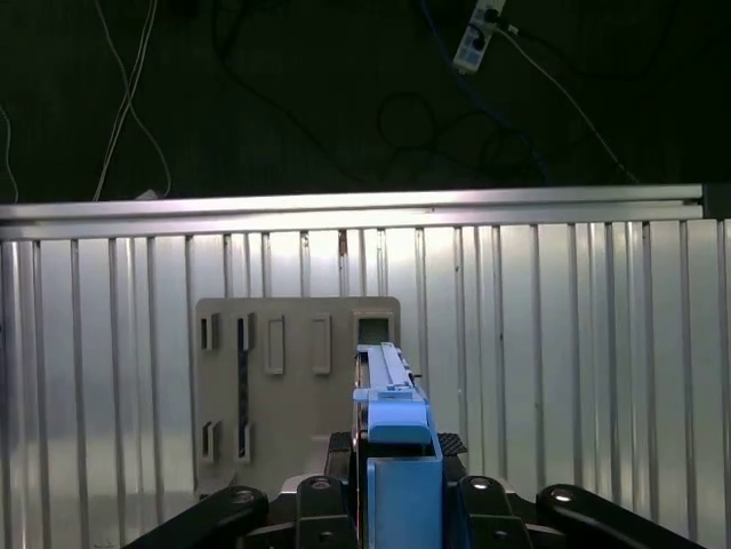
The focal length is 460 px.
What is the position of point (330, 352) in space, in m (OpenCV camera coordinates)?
(-0.032, 0.073, 0.453)

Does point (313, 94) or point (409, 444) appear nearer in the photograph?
point (409, 444)

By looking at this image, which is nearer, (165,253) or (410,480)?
(410,480)

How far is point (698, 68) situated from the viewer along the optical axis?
1.333 m

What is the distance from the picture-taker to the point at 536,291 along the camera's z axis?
0.473m

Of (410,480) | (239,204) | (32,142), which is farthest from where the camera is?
(32,142)

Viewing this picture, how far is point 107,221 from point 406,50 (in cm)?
110.6

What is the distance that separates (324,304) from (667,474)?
1.315 feet

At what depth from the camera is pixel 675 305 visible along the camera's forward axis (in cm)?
47.2

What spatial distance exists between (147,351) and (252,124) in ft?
3.284

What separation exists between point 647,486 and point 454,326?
0.265 metres

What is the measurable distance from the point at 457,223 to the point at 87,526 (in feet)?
1.633

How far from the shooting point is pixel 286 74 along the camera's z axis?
1312mm

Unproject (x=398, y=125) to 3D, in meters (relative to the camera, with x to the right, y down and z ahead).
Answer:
(0.103, -0.447, 1.315)

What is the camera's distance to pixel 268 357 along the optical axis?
0.451 m

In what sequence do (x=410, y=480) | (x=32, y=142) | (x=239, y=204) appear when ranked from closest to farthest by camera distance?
(x=410, y=480) → (x=239, y=204) → (x=32, y=142)

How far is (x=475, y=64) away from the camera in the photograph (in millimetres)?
1300

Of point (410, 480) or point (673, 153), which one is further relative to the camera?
point (673, 153)

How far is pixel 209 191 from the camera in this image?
1.318 meters

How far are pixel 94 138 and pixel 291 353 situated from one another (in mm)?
1212

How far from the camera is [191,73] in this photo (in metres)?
1.312

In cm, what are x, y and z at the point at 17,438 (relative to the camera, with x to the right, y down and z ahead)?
(-35.8, 16.5, 46.5)

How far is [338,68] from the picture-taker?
4.301 ft
